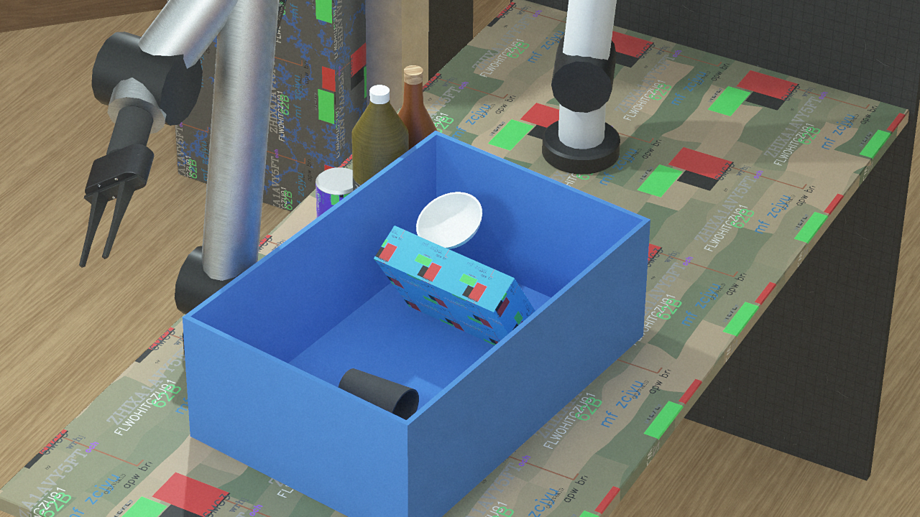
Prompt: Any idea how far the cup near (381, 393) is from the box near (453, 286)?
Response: 0.2m

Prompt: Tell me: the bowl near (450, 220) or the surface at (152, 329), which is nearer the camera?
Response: the bowl near (450, 220)

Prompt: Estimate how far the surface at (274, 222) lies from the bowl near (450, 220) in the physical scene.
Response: 1.8m

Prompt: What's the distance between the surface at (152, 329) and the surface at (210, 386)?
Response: 1.7m

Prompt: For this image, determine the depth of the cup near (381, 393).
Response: 3.9m

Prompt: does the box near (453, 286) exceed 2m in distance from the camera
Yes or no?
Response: yes

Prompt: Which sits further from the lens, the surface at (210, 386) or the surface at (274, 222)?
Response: the surface at (274, 222)

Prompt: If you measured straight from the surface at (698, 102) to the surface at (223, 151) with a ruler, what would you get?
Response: 1.1m

